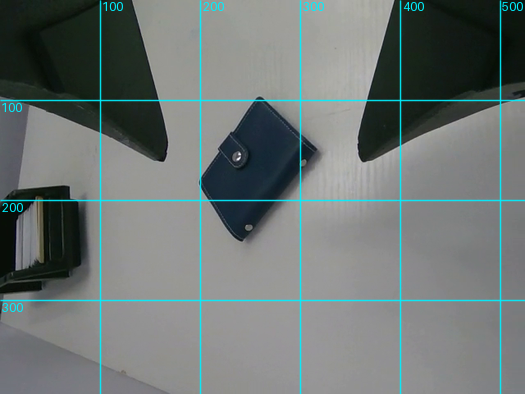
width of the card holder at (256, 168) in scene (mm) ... 103
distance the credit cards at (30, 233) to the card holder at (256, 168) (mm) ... 348
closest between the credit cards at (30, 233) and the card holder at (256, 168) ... card holder
